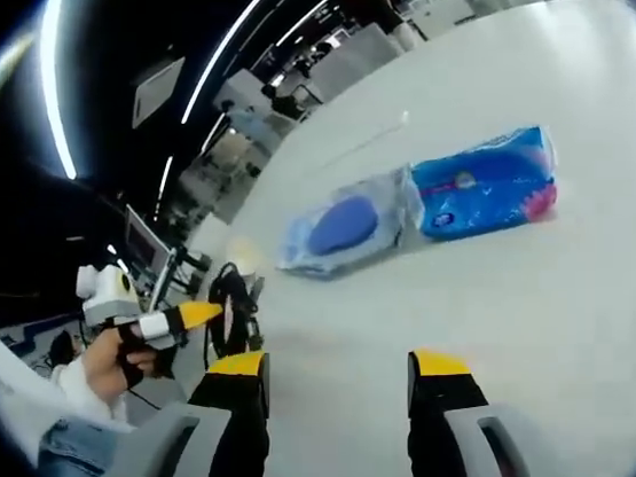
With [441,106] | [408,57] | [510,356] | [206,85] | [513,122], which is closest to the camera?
[510,356]

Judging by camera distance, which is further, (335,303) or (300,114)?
(300,114)

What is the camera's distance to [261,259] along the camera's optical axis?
462mm

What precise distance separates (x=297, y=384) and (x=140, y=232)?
32.79 inches

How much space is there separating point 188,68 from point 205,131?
5.831 ft

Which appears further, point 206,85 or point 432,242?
point 206,85

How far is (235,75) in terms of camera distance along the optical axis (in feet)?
14.213

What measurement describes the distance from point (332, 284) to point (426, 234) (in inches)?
4.71

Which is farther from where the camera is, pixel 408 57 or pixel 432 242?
pixel 408 57

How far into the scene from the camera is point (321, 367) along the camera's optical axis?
0.687 ft

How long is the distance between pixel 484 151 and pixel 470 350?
16.0cm

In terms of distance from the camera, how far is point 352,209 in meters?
0.298

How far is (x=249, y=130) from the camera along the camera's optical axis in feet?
11.112

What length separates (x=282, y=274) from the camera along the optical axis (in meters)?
0.371

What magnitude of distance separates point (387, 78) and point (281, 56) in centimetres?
317.9

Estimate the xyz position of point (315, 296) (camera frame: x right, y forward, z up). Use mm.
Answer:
(-3, 280, -68)

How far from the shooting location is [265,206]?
676 millimetres

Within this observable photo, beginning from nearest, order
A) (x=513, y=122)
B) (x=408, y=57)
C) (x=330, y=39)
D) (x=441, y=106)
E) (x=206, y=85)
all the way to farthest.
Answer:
(x=513, y=122), (x=441, y=106), (x=408, y=57), (x=330, y=39), (x=206, y=85)

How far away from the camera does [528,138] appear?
125 millimetres

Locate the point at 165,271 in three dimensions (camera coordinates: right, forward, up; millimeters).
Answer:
(-515, 693, -105)

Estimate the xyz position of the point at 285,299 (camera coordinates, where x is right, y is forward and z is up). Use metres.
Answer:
(-0.045, 0.323, -0.084)

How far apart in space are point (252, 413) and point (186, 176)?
6080 mm

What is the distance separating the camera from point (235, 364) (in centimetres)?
8.9
